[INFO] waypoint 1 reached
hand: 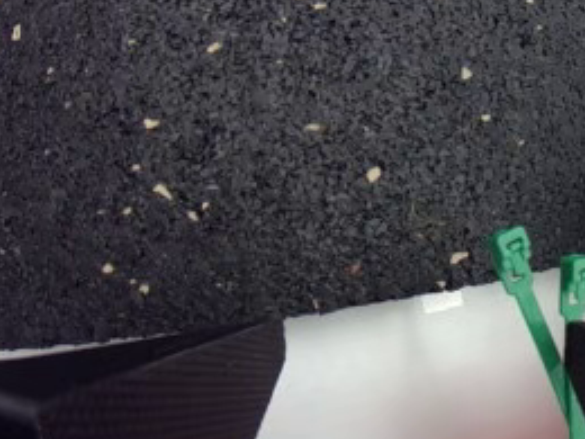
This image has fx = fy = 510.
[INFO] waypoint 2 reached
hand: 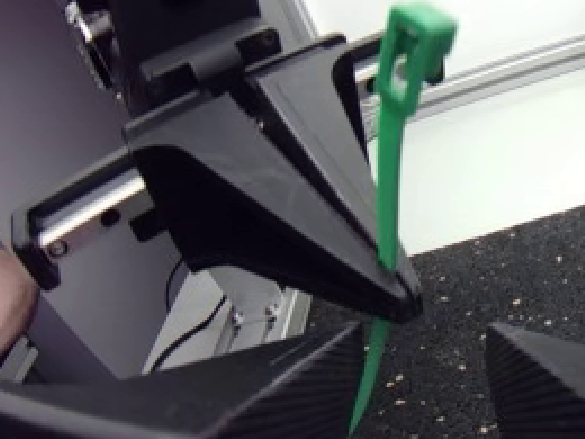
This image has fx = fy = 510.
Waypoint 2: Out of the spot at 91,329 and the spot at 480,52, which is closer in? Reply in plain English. Looking at the spot at 91,329 and the spot at 480,52, what sits nearer the lens is the spot at 480,52.
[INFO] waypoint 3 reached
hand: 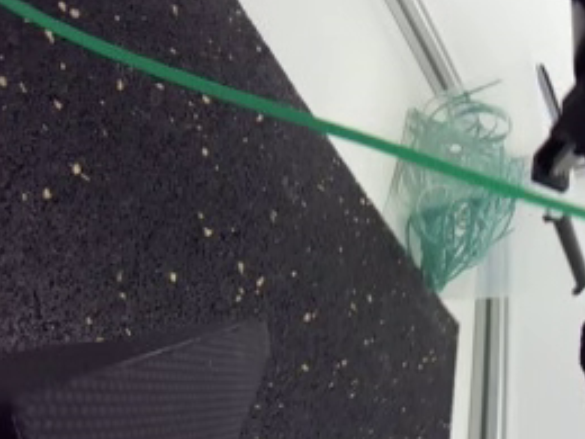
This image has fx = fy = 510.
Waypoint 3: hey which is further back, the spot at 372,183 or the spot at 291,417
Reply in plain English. Depth comparison of the spot at 372,183 and the spot at 291,417: the farther is the spot at 372,183.
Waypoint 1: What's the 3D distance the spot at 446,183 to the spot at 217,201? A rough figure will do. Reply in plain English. A string stretched from the spot at 446,183 to the spot at 217,201 would measure 7 centimeters.
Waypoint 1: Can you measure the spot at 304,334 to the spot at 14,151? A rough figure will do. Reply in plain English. Taking depth into account, the spot at 304,334 and the spot at 14,151 are 11 centimeters apart.
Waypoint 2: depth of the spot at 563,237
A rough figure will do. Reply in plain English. The estimated depth of the spot at 563,237 from the camera is 38 centimeters.
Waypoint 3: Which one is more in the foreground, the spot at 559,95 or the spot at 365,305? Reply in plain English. Between the spot at 559,95 and the spot at 365,305, the one closer to the camera is the spot at 365,305.
